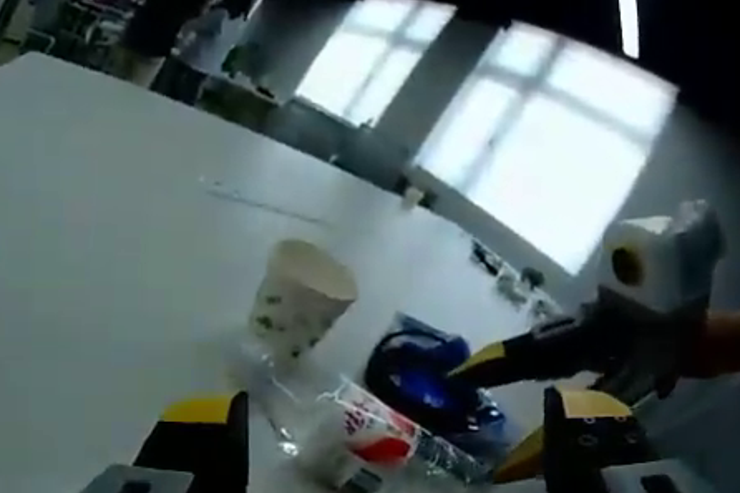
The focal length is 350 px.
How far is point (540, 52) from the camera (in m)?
2.506
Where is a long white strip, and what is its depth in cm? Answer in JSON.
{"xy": [628, 20], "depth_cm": 159.0}
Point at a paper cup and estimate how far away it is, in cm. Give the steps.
Pixel: (307, 289)
Opposite edges: (265, 275), (329, 328)
Size in pixels = sqrt((329 - 265)^2 + (328 - 275)^2) = 83 px
Real size ≈ 5.5 cm
Distance from the camera = focal length * real size / size in pixels = 350 * 5.5 / 83 = 23.2 cm
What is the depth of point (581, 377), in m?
0.710
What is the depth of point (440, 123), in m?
2.937
